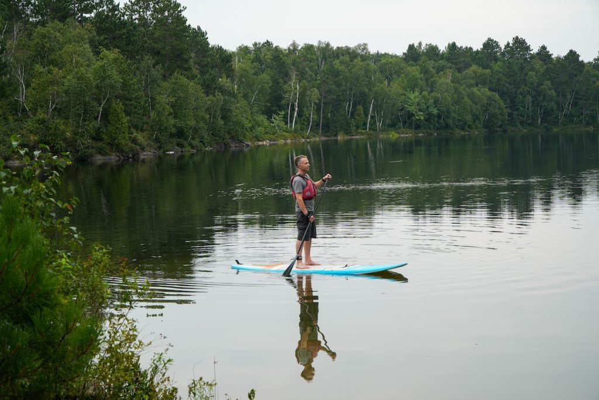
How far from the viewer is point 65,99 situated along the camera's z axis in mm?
57406

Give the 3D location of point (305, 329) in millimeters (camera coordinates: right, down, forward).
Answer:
(91, 1916, 10438)

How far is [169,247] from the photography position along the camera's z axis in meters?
17.9

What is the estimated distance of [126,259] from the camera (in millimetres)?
8898

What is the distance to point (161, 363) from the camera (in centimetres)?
871

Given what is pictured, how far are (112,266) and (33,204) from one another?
7.63 m

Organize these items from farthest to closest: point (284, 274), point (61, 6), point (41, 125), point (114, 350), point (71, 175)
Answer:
point (61, 6)
point (41, 125)
point (71, 175)
point (284, 274)
point (114, 350)

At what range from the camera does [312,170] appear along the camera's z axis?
4856cm

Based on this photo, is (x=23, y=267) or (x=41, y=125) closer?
(x=23, y=267)

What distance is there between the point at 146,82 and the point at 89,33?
7.28 metres

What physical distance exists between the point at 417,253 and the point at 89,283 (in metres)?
9.81

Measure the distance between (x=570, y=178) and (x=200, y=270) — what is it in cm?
2699

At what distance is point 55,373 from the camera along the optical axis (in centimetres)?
494

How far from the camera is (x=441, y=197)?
28891 millimetres

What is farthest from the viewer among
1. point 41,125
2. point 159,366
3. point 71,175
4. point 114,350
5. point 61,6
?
point 61,6

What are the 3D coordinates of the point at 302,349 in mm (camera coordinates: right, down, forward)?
(36, 2021, 9539)

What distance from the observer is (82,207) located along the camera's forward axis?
27.8m

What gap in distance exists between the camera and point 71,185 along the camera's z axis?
124 feet

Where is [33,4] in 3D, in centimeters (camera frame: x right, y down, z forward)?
(-2759, -2021, 7306)

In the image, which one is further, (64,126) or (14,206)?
(64,126)

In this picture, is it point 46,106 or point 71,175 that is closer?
point 71,175

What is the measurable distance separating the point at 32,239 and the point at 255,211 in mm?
21115

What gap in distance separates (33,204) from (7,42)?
5527 centimetres
